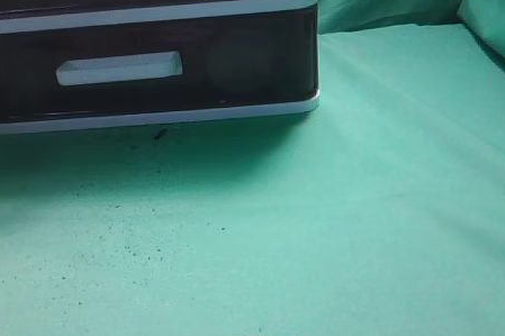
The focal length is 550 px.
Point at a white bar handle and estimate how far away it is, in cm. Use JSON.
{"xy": [149, 65], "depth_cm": 45.0}
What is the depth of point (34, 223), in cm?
40.8
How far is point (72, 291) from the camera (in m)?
0.344
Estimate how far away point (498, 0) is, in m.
0.563
